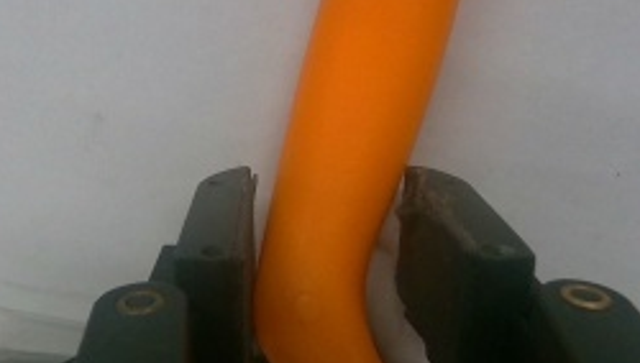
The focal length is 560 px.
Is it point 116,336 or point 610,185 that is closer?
point 116,336

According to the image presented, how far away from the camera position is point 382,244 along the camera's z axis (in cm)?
10.1

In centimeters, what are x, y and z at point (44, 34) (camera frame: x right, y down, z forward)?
(-5.9, -3.2, 11.8)

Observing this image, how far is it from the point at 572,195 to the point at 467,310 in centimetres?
5.0

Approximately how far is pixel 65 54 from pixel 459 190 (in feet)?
0.282

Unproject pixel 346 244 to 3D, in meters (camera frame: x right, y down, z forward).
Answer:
(0.004, 0.010, 0.090)

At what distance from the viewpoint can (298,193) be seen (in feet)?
0.299

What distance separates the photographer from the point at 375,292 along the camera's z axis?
0.106 metres

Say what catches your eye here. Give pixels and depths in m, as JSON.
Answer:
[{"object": "orange brush handle", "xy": [349, 169], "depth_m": 0.092}]

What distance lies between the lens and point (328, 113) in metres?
0.100

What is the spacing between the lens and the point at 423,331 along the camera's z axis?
0.085m

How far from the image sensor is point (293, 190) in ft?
0.301

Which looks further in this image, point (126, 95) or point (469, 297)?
point (126, 95)

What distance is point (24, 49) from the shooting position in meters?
0.118

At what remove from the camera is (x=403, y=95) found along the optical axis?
103mm

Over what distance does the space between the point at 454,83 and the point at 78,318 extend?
89 millimetres

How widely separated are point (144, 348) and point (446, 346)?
4.2 centimetres
